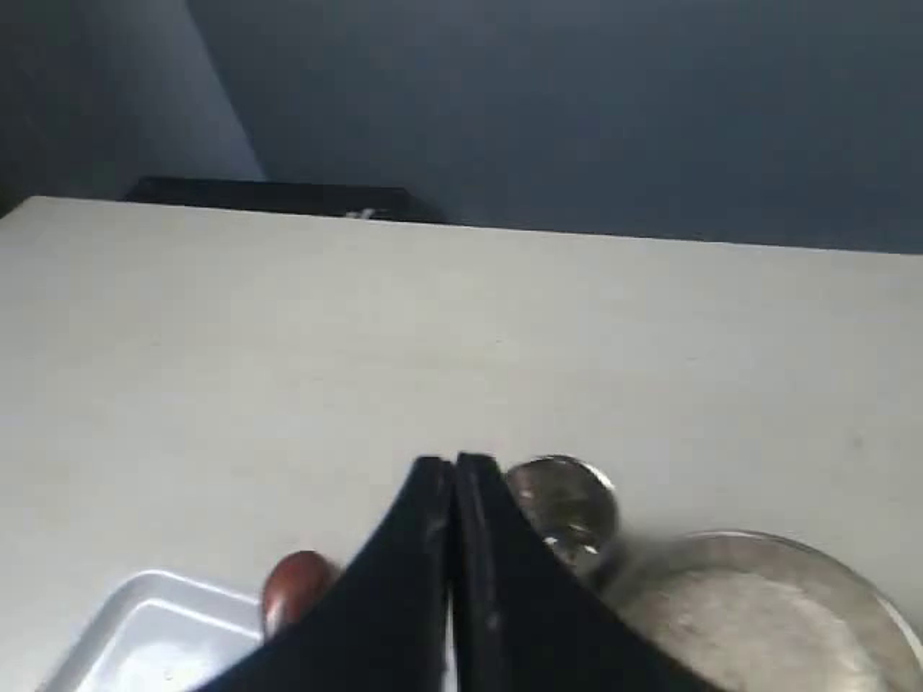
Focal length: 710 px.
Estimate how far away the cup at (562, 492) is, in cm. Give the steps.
True size ≈ 5.9 cm
Opposite edges: (537, 458), (606, 550)
Size in the image = √((606 - 537)² + (550 - 458)²) = 115 px
Depth = focal length × true size / size in the image = 710 × 5.9 / 115 = 36.4 cm
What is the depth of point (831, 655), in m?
0.311
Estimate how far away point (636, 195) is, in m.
0.919
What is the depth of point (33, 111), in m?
1.317
